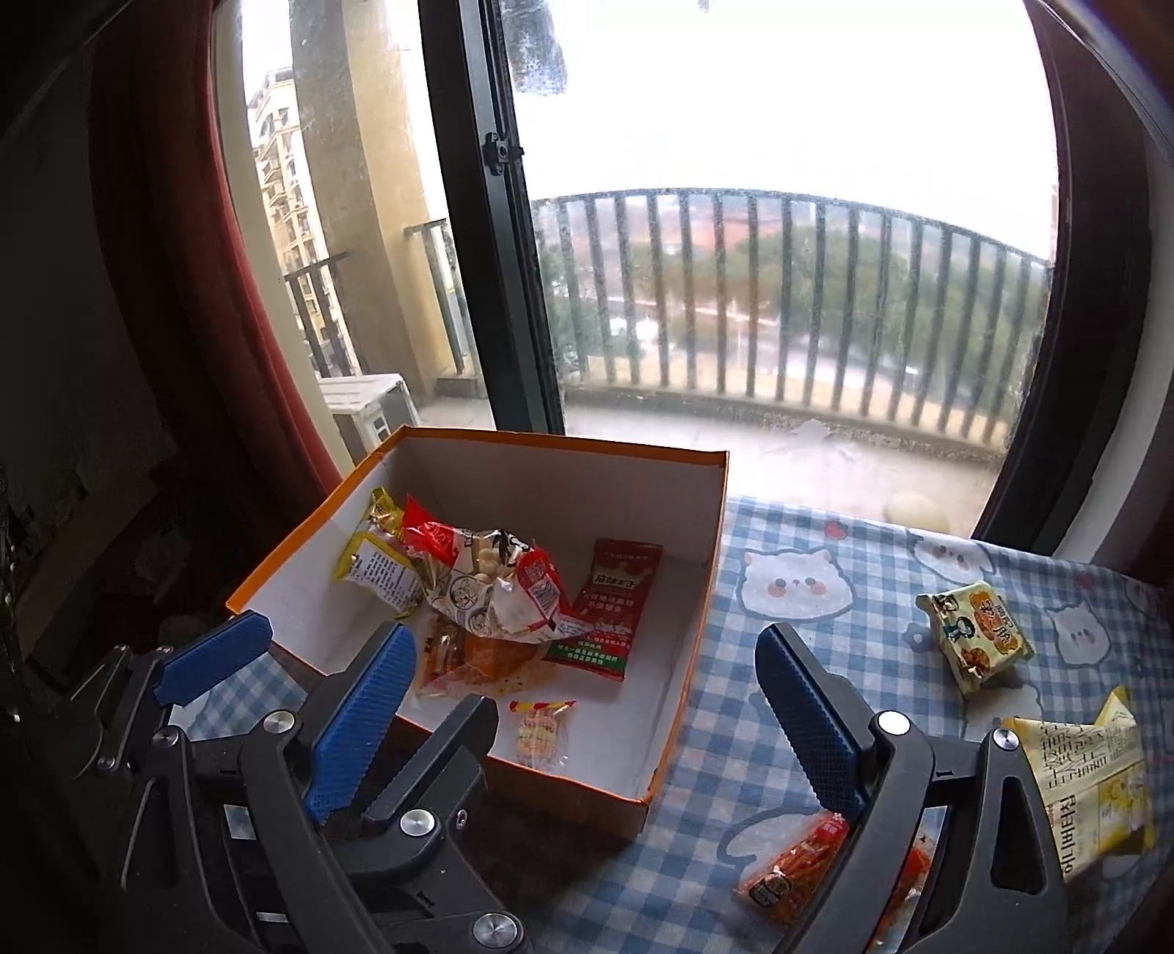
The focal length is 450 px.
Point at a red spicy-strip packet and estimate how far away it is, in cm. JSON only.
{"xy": [617, 588], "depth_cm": 34.4}
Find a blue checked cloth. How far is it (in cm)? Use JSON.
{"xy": [841, 577], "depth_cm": 33.6}
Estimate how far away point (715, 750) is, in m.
0.248
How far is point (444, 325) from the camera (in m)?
2.342
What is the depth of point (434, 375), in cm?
240.4
